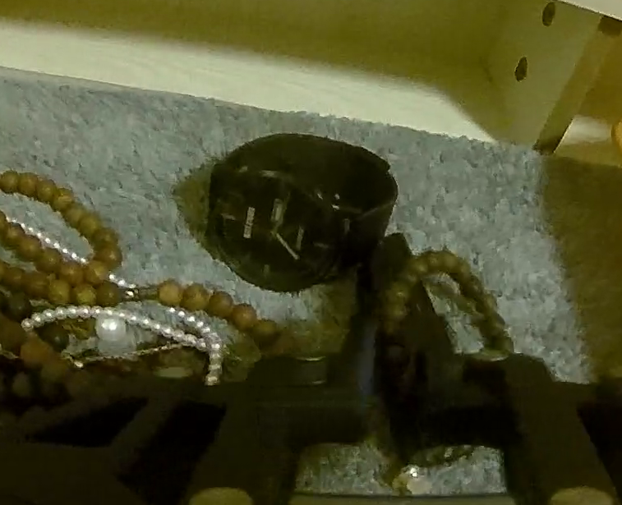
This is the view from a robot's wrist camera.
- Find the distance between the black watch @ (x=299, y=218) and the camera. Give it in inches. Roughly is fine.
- Roughly 7 inches.
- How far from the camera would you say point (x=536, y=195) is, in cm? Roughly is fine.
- Roughly 25 centimeters.
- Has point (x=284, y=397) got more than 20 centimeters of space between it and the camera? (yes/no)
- No.
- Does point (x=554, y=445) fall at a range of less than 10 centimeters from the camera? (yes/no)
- Yes.
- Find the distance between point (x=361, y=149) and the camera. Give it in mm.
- Roughly 220 millimeters.
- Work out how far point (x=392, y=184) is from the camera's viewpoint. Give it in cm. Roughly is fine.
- Roughly 21 centimeters.
